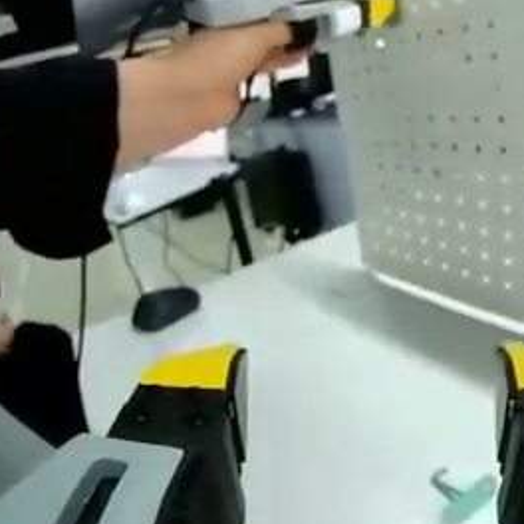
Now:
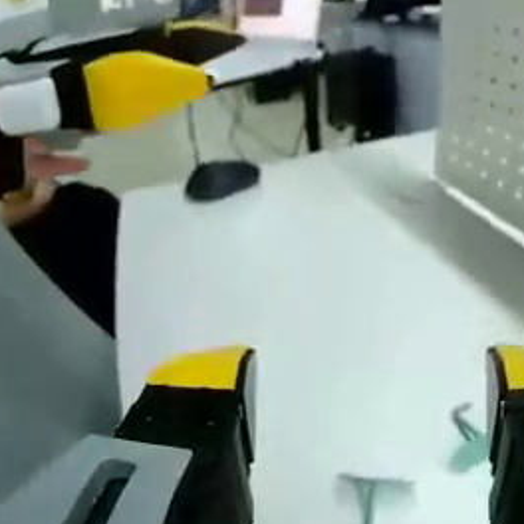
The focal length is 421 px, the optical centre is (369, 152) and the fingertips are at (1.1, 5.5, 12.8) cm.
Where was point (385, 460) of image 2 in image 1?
out of view
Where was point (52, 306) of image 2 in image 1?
[30, 449]
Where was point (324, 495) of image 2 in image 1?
out of view
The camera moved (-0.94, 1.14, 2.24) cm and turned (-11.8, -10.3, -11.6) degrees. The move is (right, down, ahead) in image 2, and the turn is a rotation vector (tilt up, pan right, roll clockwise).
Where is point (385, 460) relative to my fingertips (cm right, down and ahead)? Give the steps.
In image 1: out of view, so can't triangulate
Depth by eye ~ 19.6 cm
Right of the camera ~ 0.9 cm
Down from the camera ~ 17.8 cm
Offset = (right, down, depth) - fingertips = (0.9, 17.8, 19.6) - (1.1, 5.5, 12.8) = (-0.2, 12.3, 6.8) cm
Would closing now pinch that exact spot? no
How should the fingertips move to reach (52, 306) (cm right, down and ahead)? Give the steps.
In image 1: (30, 449)
Lens distortion: too large to triangulate
Depth by eye ~ 22.3 cm
Right of the camera ~ -22.7 cm
Down from the camera ~ 11.0 cm
Offset = (right, down, depth) - fingertips = (-22.7, 11.0, 22.3) - (1.1, 5.5, 12.8) = (-23.8, 5.5, 9.5) cm
Would closing now pinch that exact spot? no
